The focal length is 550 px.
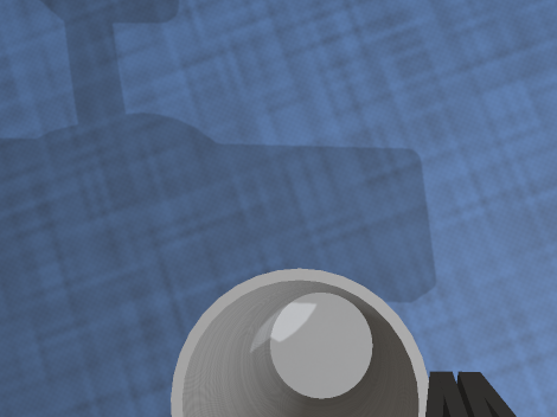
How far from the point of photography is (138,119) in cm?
24.3

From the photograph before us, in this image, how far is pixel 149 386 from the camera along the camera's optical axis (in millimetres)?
235

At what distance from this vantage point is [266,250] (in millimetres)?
231

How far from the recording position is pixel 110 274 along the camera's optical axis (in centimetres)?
24.0

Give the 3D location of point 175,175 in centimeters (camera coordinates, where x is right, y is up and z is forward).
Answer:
(-4.3, 1.4, 23.9)

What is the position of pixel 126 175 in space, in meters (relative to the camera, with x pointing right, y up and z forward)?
(-0.065, 0.014, 0.242)

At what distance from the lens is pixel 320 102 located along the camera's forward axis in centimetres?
23.2

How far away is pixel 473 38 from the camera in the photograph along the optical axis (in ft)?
0.733

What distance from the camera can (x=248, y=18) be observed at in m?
0.239

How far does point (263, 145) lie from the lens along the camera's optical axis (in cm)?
23.4
